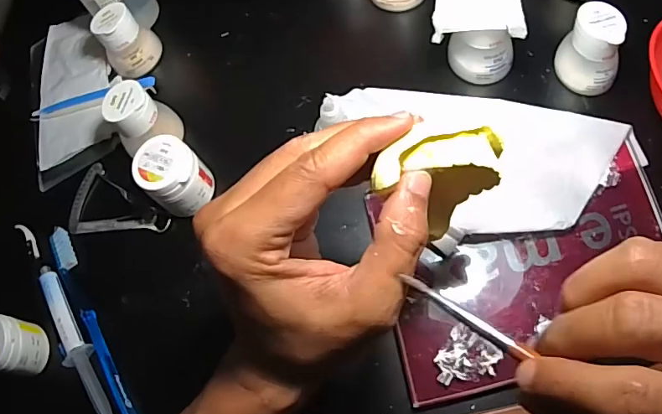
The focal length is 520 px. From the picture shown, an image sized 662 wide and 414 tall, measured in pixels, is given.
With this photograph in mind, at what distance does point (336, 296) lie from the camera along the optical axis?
202 millimetres

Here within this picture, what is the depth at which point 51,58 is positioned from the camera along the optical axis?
46.1cm

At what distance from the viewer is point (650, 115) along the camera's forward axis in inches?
13.07

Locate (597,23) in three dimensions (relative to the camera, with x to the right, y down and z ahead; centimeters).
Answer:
(18.4, -12.6, 30.5)

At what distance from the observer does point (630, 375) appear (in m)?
0.128

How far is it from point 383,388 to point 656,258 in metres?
0.206

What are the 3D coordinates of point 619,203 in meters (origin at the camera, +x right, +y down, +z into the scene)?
(0.198, -0.002, 0.314)

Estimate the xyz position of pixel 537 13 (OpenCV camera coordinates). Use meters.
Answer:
(0.178, -0.167, 0.398)

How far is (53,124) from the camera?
428 mm

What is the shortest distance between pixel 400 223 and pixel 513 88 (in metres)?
0.232

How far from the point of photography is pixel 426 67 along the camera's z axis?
43.8 centimetres

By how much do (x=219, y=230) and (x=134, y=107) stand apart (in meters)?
0.202

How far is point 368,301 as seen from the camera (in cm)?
19.8

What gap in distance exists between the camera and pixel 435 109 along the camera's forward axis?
35.7 cm

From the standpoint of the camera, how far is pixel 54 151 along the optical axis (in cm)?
41.7
